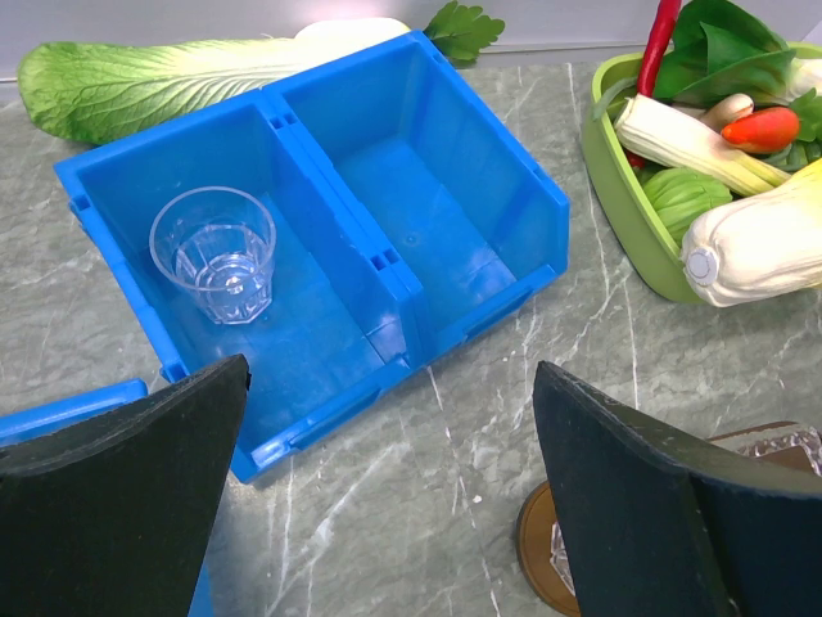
How far forward, along the gripper's axis, is the two-compartment blue bin @ (424, 225) from the tips of the jaws (cm)?
29.1 centimetres in the pointing direction.

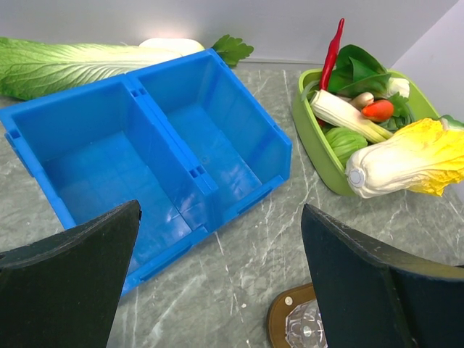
How far forward, along the gripper's axis, is the two-compartment blue bin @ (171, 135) from the tips of the jaws (cm)?
18.5 centimetres in the pointing direction.

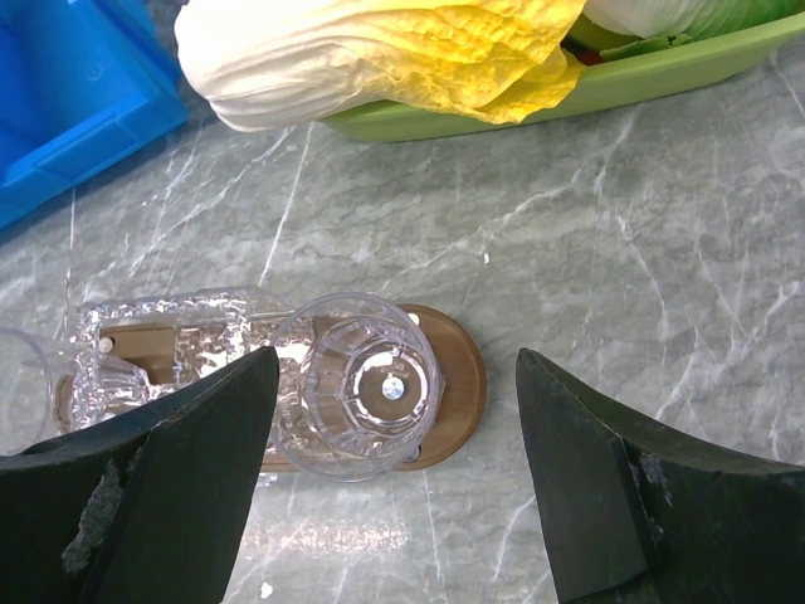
How far forward, along the gripper's axis, is the green vegetable tray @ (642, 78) from the tips of the jaws (cm)?
19.1 centimetres in the pointing direction.

